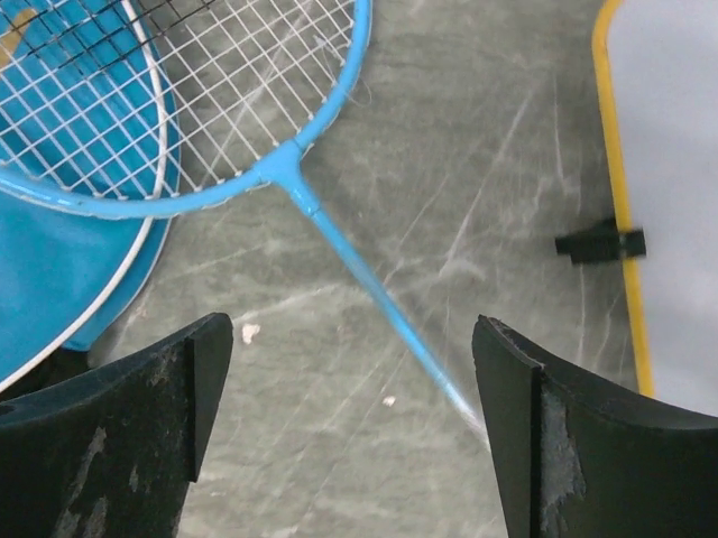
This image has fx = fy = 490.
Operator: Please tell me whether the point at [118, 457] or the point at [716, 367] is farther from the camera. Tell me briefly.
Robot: It would be the point at [716, 367].
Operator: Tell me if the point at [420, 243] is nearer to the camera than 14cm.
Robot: No
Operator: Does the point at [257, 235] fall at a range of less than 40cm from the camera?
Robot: Yes
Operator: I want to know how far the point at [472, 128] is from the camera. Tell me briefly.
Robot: Maybe 23.4cm.
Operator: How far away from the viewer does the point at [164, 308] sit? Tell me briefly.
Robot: 22.5cm from the camera.
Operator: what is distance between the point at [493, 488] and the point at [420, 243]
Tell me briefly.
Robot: approx 13.6cm
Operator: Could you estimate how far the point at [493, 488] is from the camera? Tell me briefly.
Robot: Looks like 25.5cm.
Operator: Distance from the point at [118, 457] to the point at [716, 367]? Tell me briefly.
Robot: approx 24.3cm
